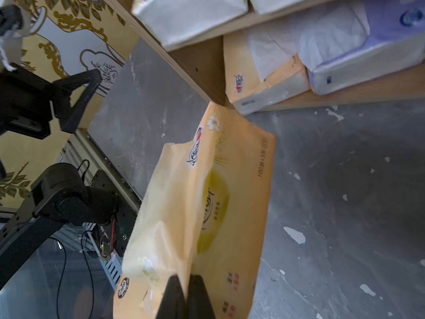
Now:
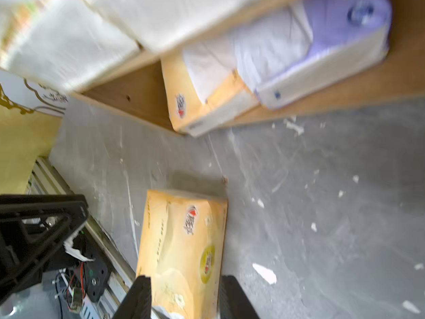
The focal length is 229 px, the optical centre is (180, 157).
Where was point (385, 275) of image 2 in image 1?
[406, 238]
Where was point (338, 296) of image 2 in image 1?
[362, 255]
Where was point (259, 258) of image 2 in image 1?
[290, 222]
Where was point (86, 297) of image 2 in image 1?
[113, 251]
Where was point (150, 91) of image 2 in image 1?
[210, 69]
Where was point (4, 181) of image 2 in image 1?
[44, 144]
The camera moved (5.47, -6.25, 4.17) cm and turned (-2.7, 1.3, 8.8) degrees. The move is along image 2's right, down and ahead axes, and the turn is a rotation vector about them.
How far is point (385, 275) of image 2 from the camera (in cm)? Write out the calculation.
Match in image 1: (406, 238)
Lens distortion: small, but non-square pixels can throw off triangulation
Depth ~ 19.0 cm
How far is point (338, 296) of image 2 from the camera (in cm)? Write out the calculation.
Match in image 1: (362, 255)
Lens distortion: small, but non-square pixels can throw off triangulation
Depth ~ 20.6 cm
